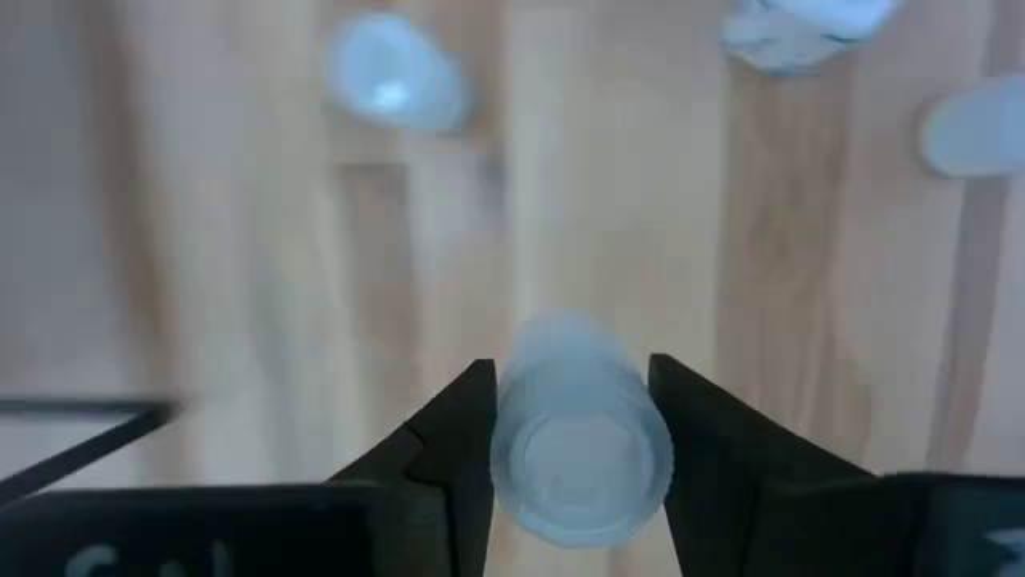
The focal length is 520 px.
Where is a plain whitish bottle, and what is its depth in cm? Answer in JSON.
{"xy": [972, 127], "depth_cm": 19.4}
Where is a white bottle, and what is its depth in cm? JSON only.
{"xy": [396, 79], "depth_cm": 16.5}
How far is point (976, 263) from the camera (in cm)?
20.3
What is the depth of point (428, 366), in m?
0.246
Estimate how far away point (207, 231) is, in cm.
25.1
